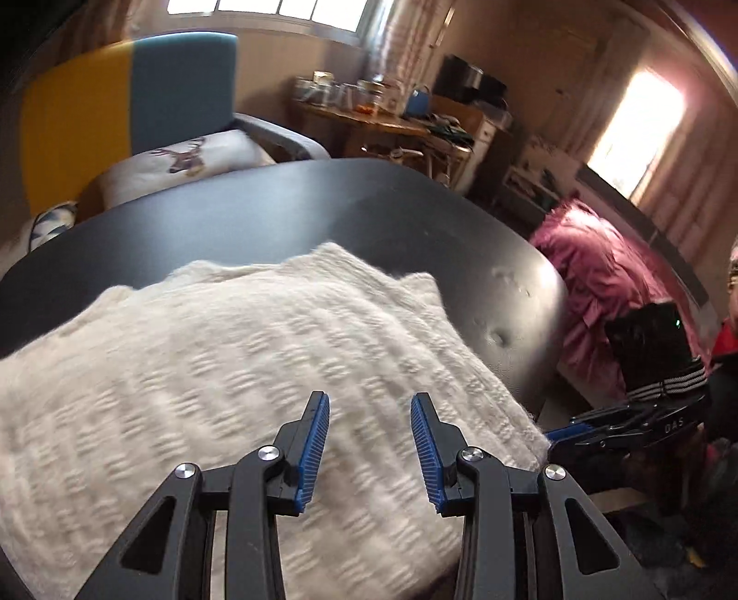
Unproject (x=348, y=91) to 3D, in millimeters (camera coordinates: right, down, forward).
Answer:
(-79, -946, 876)

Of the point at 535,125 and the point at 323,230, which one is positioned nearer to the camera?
the point at 323,230

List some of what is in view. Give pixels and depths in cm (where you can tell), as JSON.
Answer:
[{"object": "pink blanket", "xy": [600, 277], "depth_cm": 69.1}, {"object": "cluttered wooden desk", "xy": [383, 120], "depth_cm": 97.1}, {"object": "black padded table", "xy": [323, 208], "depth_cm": 37.3}, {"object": "cream knitted sweater", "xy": [240, 365]}, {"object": "deer cushion", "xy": [185, 157], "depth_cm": 51.9}]

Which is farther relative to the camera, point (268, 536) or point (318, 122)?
point (318, 122)

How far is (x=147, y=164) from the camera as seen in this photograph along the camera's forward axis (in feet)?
1.516

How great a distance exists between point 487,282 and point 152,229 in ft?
1.444

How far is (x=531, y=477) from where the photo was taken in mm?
68

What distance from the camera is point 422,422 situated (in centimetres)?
10.4

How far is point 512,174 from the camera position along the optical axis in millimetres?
1865

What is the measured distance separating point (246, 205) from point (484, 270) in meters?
0.342

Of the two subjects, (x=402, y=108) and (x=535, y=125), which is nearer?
(x=402, y=108)

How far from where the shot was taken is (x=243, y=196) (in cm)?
34.9

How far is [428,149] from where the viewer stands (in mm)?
1297

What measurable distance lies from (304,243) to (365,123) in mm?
846

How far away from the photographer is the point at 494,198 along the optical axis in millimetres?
2045

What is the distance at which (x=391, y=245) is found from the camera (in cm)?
35.3

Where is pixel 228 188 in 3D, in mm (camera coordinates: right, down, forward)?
(-208, -200, 353)

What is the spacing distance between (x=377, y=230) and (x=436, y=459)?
33.3 centimetres
